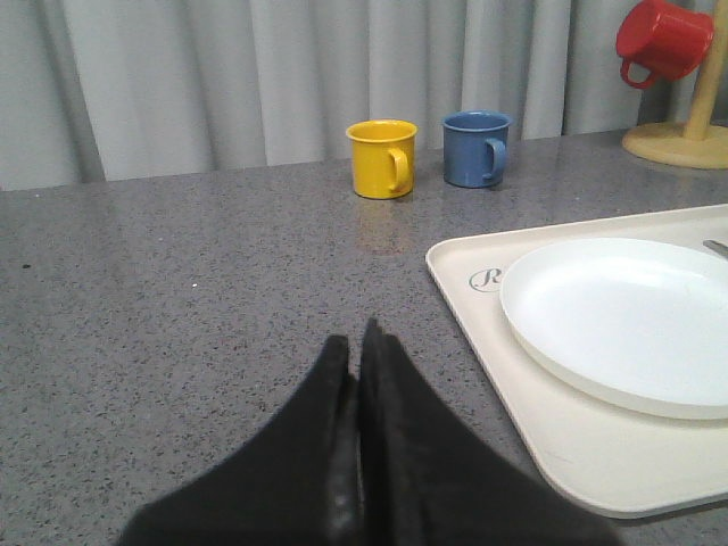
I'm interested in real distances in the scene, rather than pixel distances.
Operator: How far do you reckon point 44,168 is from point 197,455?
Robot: About 51.7 cm.
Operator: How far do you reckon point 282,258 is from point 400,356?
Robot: About 39.6 cm.
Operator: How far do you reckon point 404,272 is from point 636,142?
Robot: About 41.0 cm.
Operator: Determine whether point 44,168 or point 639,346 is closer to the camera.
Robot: Point 639,346 is nearer the lens.
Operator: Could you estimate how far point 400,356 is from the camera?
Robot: Its depth is about 10.6 cm.
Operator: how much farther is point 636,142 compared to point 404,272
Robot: Roughly 23.3 cm.
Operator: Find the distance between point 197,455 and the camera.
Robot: About 30.1 cm.
